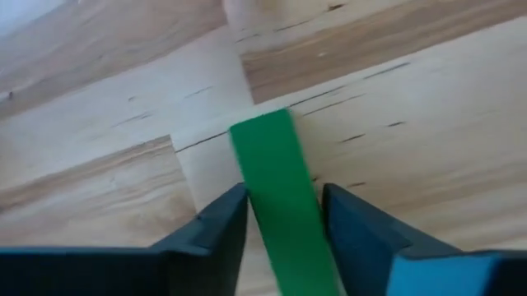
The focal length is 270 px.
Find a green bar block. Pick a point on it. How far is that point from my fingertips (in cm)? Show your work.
Where the fingertips would meet: pixel (290, 196), depth ≈ 11.0 cm
Green bar block: pixel (266, 143), depth ≈ 9.2 cm
Ahead = object depth - fingertip depth = 9.2 - 11.0 = -1.8 cm
Right of the fingertips ≈ -1.0 cm
Down from the fingertips ≈ -2.1 cm
Distance = √(ahead² + right² + down²) = √((-1.8)² + (-1.0)² + (-2.1)²) = 2.9 cm
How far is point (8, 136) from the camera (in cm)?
12.9
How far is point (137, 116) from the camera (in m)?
0.115
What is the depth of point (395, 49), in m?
0.092
